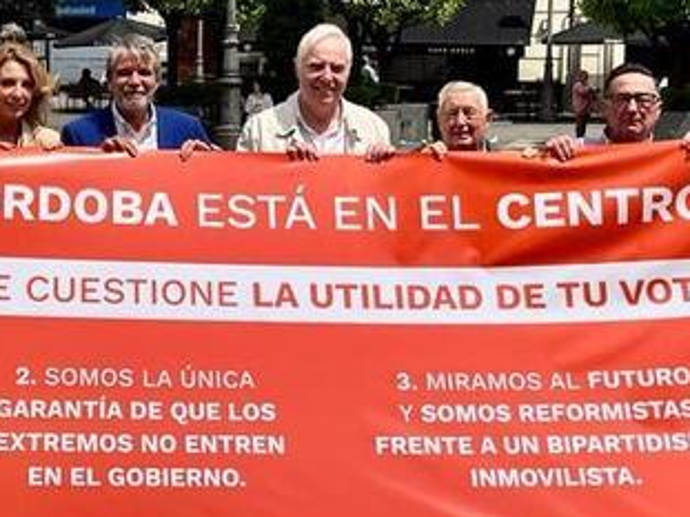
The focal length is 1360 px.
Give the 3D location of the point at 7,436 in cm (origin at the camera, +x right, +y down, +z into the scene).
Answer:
(-97, 52, 390)

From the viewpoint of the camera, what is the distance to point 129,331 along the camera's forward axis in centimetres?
405

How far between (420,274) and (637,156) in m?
0.83

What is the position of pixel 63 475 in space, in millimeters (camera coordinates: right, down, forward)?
(-812, 631, 3916)

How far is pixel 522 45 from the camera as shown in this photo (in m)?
33.0

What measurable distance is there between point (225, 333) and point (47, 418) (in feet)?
1.93

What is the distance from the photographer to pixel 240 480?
4029 mm

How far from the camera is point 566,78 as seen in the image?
112ft

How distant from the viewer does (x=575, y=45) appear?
1280 inches

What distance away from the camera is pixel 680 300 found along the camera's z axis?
176 inches

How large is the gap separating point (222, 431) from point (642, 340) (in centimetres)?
134

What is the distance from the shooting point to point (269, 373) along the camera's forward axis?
4.12 m

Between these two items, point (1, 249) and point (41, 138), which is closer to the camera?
point (1, 249)

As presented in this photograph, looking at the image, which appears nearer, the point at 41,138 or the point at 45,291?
the point at 45,291

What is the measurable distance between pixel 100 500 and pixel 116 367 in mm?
386

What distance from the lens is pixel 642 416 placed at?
14.3 ft

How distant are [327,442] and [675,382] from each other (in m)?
1.11

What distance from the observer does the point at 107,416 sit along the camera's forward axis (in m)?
3.98

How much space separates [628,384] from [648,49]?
29638 millimetres

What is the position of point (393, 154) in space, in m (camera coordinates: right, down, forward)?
(0.15, -0.33, 4.43)
